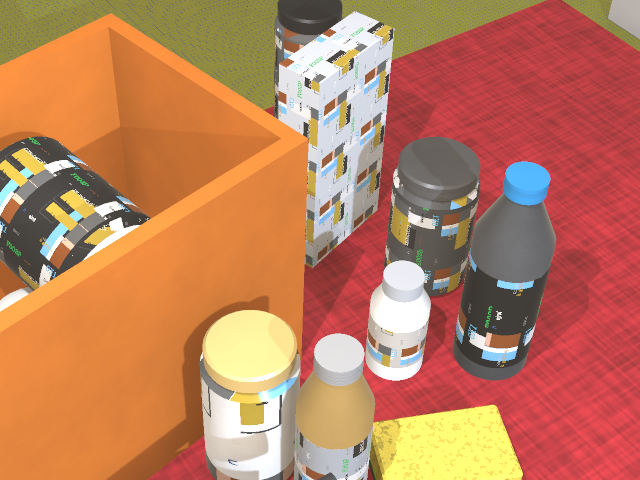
- Could you figure out which of the bottle at (506, 277) and the point at (525, 22) is farther away?
- The point at (525, 22).
- Any idea how far the jar at (250, 396) is from the bottle at (506, 277)? Round it. Spell it out.
- Eight inches.
- From this vantage point, how far off is the jar at (250, 396)? Round it. Spell it out.
- Twenty-seven inches.
- From the camera's point of view, is the point at (569, 242) or the point at (42, 110) farther away?
- The point at (569, 242).
